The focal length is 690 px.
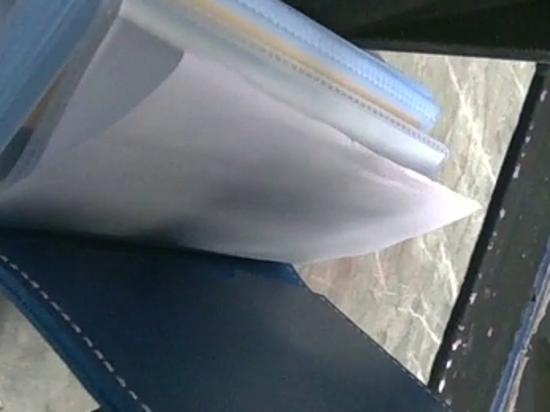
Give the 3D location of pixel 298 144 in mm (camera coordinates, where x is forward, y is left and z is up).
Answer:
(134, -5, 11)

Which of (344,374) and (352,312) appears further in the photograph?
(352,312)

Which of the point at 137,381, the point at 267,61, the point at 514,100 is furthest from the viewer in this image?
the point at 514,100

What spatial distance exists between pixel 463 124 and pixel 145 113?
6.84 inches

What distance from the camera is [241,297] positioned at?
0.152 m

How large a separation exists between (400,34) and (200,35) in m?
0.047

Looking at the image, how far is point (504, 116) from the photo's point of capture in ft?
0.944

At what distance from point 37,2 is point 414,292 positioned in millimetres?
189

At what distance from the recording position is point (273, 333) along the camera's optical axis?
0.451ft

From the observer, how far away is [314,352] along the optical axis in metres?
0.136

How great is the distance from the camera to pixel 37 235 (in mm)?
144

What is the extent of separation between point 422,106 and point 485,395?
0.221 metres

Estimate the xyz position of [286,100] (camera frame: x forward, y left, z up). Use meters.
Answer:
(0.126, -0.003, 0.018)

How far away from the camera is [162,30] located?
4.53 inches

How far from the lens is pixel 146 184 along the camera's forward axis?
137 millimetres

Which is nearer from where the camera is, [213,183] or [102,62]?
[102,62]

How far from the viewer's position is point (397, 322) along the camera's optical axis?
0.863 feet

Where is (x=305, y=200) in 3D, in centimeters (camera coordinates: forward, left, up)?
(15.1, -0.7, 0.1)

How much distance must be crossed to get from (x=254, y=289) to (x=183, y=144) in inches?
1.71

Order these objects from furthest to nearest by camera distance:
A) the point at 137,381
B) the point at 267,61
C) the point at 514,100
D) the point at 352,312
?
the point at 514,100, the point at 352,312, the point at 267,61, the point at 137,381

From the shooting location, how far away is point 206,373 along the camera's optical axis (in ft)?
0.383

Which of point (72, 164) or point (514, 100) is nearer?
point (72, 164)
